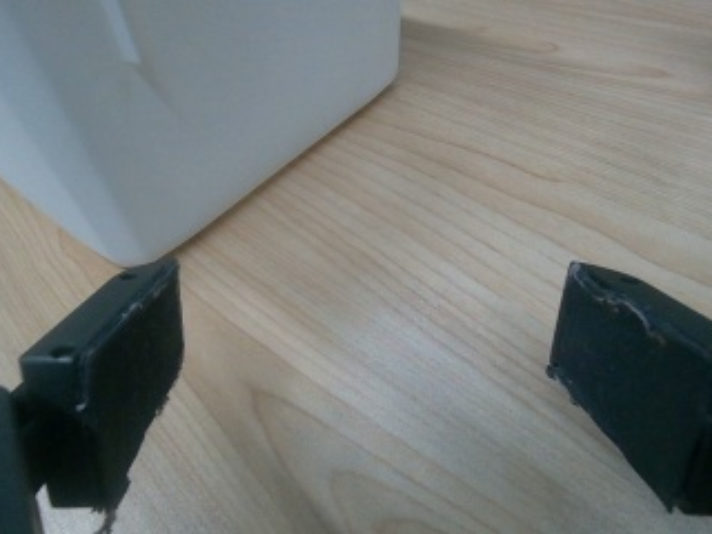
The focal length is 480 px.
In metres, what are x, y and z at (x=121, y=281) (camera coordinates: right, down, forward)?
(-0.043, 0.003, 0.085)

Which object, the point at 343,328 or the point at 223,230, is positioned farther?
the point at 223,230

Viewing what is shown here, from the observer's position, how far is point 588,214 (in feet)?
0.557

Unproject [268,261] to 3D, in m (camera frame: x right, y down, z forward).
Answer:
(-0.030, -0.002, 0.163)

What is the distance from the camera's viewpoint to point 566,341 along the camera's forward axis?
9.6cm

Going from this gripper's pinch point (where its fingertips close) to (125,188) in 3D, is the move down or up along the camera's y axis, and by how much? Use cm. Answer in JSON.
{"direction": "up", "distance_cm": 3.1}

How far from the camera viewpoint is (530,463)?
0.117m

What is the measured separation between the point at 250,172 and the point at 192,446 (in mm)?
95

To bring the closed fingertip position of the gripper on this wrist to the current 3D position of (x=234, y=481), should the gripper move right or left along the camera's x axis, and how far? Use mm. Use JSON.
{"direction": "left", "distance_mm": 30}

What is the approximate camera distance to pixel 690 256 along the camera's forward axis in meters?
0.156

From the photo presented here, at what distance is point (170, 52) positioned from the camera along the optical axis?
0.413 ft

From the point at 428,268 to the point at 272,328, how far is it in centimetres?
5.3

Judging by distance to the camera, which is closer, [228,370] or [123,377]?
[123,377]

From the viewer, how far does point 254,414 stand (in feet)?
0.416

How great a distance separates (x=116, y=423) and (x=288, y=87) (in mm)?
131

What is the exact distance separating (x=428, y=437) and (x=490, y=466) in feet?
0.051

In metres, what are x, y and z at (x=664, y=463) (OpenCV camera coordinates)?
(0.046, 0.029, 0.075)

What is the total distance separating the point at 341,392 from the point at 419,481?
1.16 inches

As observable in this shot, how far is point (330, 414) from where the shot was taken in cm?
12.6

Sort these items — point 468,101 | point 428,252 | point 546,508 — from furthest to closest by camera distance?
point 468,101
point 428,252
point 546,508

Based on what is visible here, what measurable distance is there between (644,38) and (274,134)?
19.7 centimetres

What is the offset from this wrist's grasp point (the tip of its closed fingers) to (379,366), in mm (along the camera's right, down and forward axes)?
(6, 19, 22)

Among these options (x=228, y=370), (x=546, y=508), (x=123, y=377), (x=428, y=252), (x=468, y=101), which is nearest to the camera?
(x=123, y=377)

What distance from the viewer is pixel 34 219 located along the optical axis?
0.606 ft

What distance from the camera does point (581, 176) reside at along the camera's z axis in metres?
0.183

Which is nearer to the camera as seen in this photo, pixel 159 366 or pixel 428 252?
pixel 159 366

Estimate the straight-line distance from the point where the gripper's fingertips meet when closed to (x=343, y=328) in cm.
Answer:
3.3
